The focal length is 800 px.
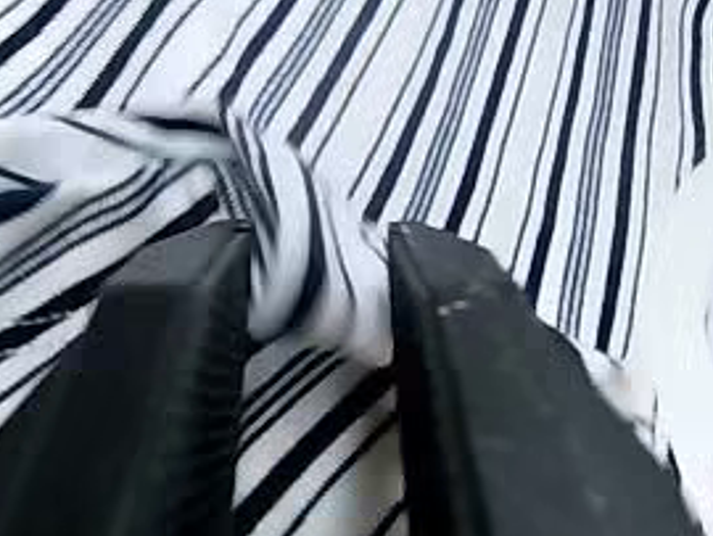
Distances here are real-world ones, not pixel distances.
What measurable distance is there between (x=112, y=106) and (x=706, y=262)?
0.424 ft

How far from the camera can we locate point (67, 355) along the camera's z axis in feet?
0.236

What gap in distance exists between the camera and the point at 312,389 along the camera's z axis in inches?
4.25

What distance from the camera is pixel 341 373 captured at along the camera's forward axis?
10.9 centimetres

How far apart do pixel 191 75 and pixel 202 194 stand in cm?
3.9

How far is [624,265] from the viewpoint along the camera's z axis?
0.168 meters

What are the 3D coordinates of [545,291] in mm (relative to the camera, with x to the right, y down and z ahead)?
(36, 4, 155)

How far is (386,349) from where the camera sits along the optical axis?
0.364 feet

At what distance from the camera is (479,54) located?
180 mm

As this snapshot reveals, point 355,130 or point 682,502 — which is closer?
point 682,502

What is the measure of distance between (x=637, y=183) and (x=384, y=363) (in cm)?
9.8

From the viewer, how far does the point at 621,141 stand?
18.8 centimetres

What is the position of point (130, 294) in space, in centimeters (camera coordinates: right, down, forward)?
(-2.2, 0.3, 7.9)

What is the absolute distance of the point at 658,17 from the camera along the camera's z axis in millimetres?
219

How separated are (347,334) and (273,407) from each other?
14 mm

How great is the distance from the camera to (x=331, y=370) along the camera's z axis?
0.109m

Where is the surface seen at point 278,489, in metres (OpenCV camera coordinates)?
(-0.010, 0.028, 0.104)
